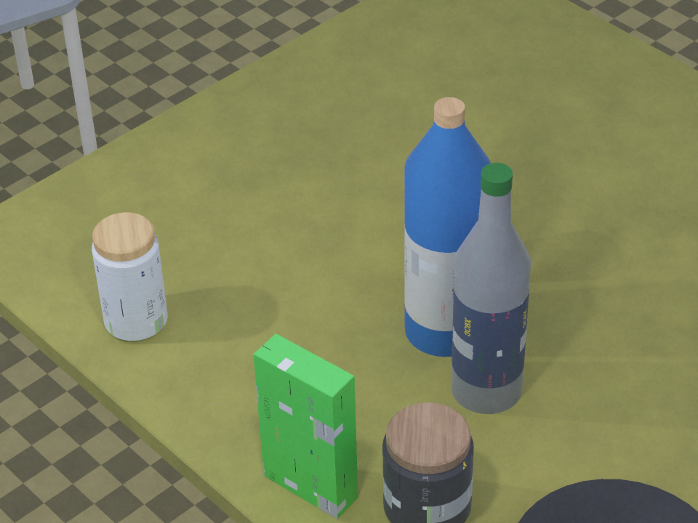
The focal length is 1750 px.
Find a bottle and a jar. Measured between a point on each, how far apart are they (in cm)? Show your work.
Bottle: pixel (438, 223), depth: about 177.1 cm
Jar: pixel (427, 465), depth: about 164.9 cm
Difference in the image plane: about 23.2 cm
Depth difference = 177.1 - 164.9 = 12.2 cm
Total distance = sqrt(difference in the image plane^2 + depth difference^2) = sqrt(23.2^2 + 12.2^2) = 26.2 cm
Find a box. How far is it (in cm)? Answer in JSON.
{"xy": [307, 425], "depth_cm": 167.7}
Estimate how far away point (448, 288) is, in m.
1.83
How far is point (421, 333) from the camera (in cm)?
189.2
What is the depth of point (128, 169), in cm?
214.6
